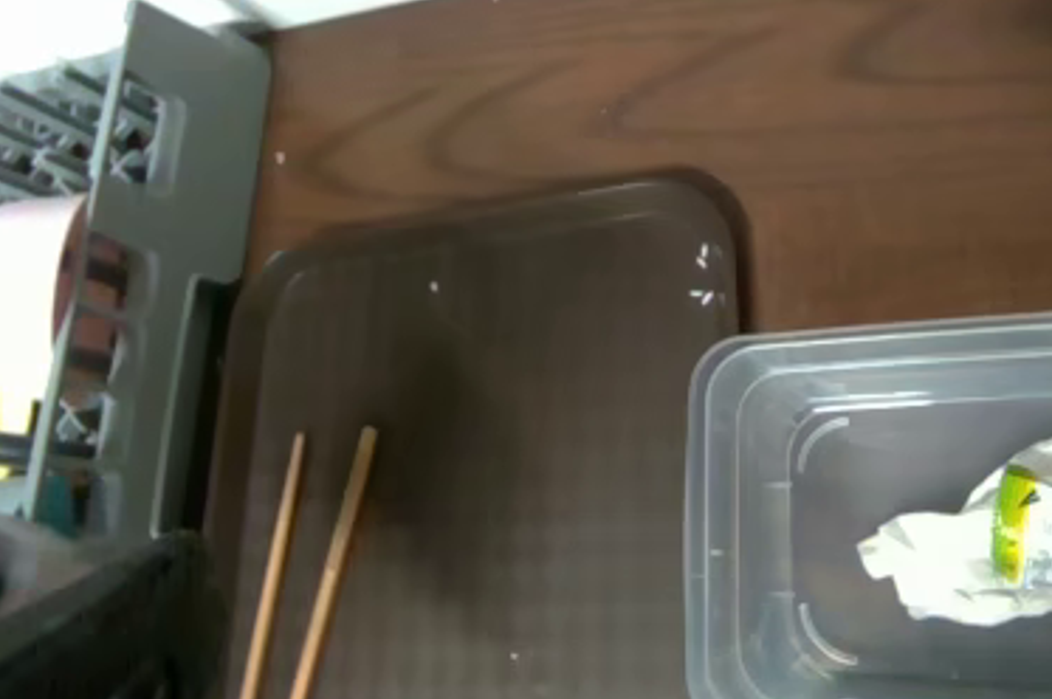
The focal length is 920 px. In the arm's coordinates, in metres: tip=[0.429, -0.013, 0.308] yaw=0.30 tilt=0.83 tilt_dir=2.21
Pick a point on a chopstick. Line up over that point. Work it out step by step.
Chopstick: pixel (365, 443)
Spot straight below the gripper: (928, 608)
Gap right in the picture: about -0.279 m
Gap up in the picture: about 0.081 m
Picture right, in the arm's axes = (cos(yaw), sin(yaw)) = (cos(0.30), sin(0.30)) = (0.955, 0.296)
Picture up, in the arm's axes = (-sin(yaw), cos(yaw)) = (-0.296, 0.955)
Move = gap right * picture right + gap up * picture up = -0.279 * (0.955, 0.296) + 0.081 * (-0.296, 0.955) = (-0.290, -0.005) m
Target = tip + move = (0.429, -0.013) + (-0.290, -0.005) = (0.139, -0.018) m
Length of the move = sqrt((-0.290)^2 + (-0.005)^2) = 0.290 m
Lined up already (within 0.02 m)? 0.290 >= 0.02, so no
